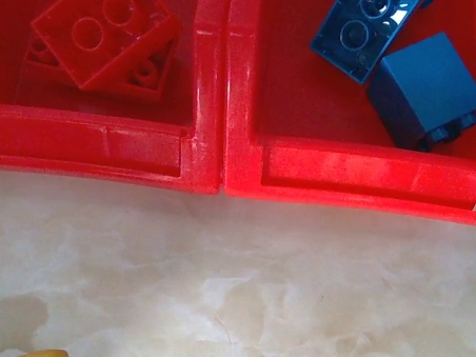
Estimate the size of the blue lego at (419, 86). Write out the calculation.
Actual size ≈ 4.5 cm
Edges: (399, 51), (451, 140)
Size in pixels = √((451 − 399)² + (140 − 51)²) = 103 px
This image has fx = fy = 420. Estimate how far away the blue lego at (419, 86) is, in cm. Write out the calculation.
Depth = focal length × actual size / size in pixels = 420 × 4.5 / 103 = 18.3 cm
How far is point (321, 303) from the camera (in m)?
0.191
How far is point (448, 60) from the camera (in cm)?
18.0
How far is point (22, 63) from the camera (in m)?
0.203
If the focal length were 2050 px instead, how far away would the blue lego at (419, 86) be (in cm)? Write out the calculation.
Depth = focal length × actual size / size in pixels = 2050 × 4.5 / 103 = 89.6 cm
